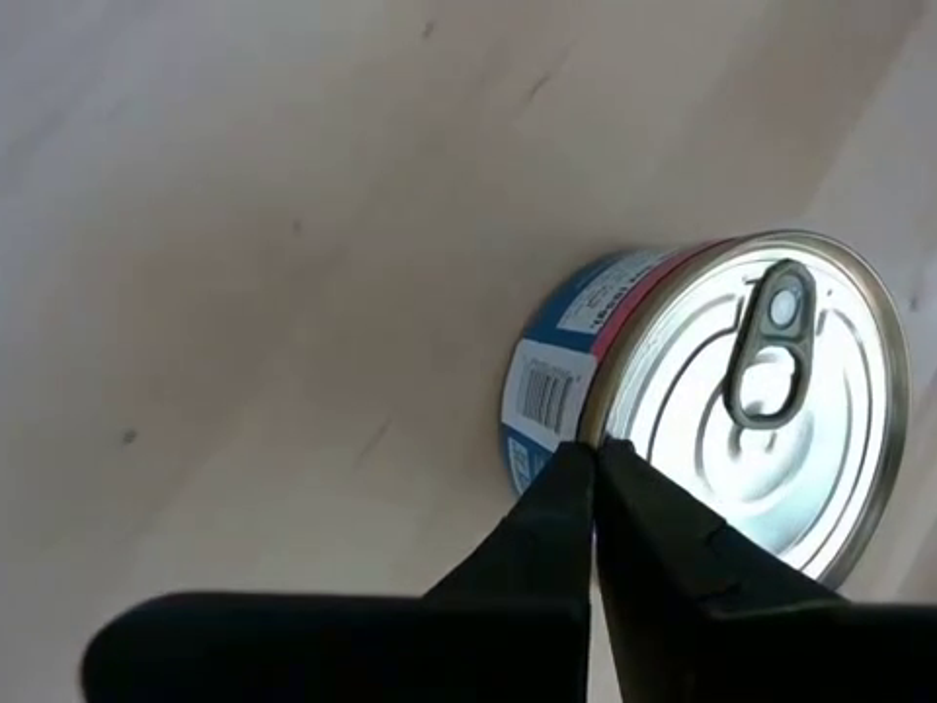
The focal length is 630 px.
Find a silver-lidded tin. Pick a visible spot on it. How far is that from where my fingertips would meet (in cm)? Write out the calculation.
Where the fingertips would meet: at (571, 467), depth ≈ 11.0 cm
Silver-lidded tin: at (774, 438), depth ≈ 12.8 cm
Forward = object depth − fingertip depth = 12.8 − 11.0 = 1.8 cm
Right of the fingertips ≈ 4.3 cm
Down from the fingertips ≈ -0.3 cm
Distance = √(forward² + right² + down²) = √(1.8² + 4.3² + (-0.3)²) = 4.7 cm
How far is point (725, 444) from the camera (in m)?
0.12
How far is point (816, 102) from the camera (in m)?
0.16
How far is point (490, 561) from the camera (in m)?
0.06
